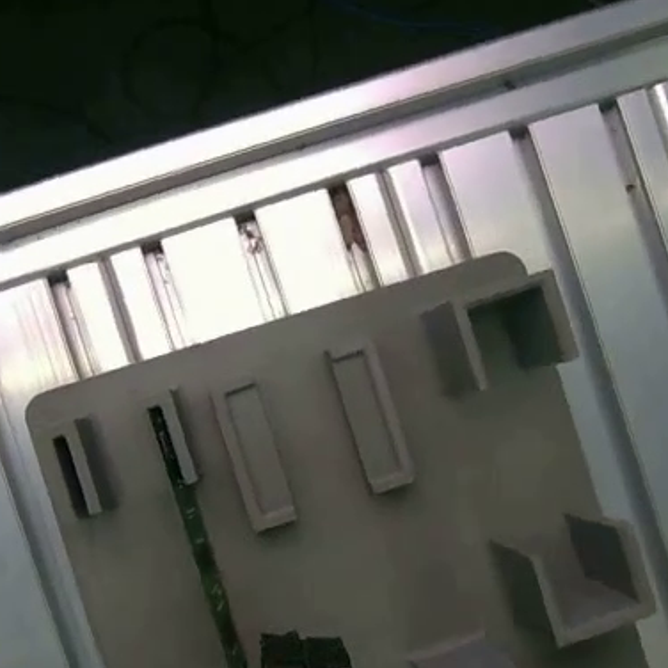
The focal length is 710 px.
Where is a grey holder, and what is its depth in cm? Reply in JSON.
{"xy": [571, 597], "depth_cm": 26.3}
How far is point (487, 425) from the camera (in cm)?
27.9
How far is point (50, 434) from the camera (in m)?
0.251
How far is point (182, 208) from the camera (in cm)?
28.5
